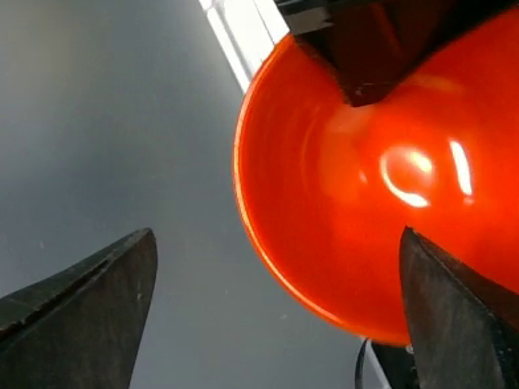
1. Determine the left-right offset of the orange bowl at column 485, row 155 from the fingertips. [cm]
7.6 centimetres right to line up with the orange bowl at column 485, row 155.
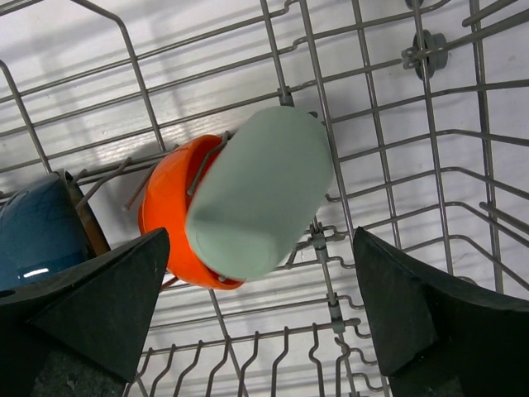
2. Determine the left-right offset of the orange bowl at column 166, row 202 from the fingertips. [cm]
5.5 centimetres left to line up with the orange bowl at column 166, row 202.
